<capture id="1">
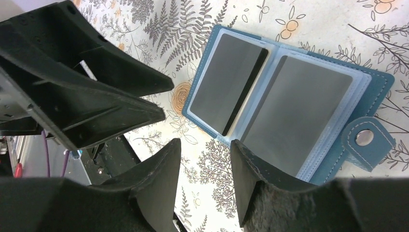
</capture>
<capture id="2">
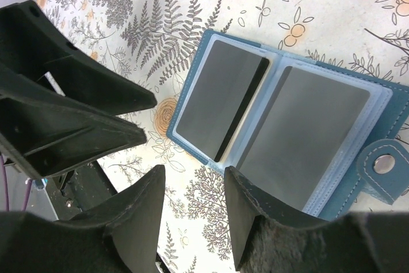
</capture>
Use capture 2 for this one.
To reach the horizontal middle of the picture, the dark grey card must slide left.
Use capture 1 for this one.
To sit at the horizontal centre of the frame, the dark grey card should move left.
